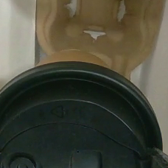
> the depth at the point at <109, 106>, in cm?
13 cm
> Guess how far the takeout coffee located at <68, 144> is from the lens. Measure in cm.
13 cm
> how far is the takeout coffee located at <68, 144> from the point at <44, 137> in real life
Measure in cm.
1 cm
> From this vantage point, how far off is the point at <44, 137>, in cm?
13 cm
